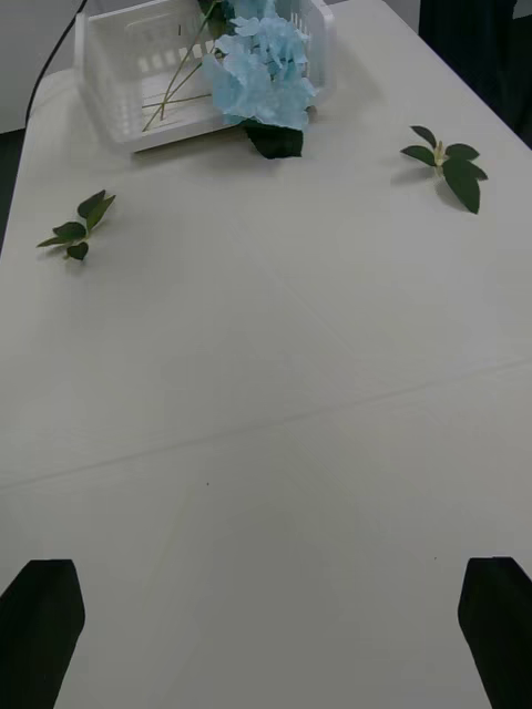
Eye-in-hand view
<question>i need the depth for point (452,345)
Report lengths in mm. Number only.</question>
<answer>426</answer>
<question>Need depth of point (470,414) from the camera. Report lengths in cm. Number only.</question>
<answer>38.6</answer>
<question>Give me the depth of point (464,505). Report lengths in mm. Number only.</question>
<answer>347</answer>
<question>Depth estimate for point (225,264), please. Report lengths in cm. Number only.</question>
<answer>52.6</answer>
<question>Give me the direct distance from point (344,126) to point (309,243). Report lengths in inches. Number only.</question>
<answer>9.9</answer>
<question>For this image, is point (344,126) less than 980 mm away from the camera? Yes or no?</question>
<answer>Yes</answer>
